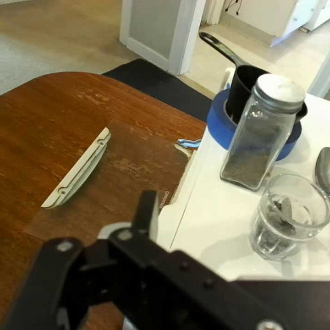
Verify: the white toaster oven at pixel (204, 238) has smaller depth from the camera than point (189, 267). No
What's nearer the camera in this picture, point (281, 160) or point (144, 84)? Point (281, 160) is closer.
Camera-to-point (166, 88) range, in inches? Roughly 89.0 inches from the viewpoint.
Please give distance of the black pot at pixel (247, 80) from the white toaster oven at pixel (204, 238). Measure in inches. roughly 7.6 inches
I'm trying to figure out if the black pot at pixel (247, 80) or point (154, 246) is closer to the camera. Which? Should be point (154, 246).
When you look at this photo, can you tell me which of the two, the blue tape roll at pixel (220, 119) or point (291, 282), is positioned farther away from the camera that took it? That's the blue tape roll at pixel (220, 119).
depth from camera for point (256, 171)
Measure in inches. That's 12.4 inches.
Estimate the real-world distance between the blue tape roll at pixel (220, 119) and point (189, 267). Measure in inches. Looks like 11.5 inches.
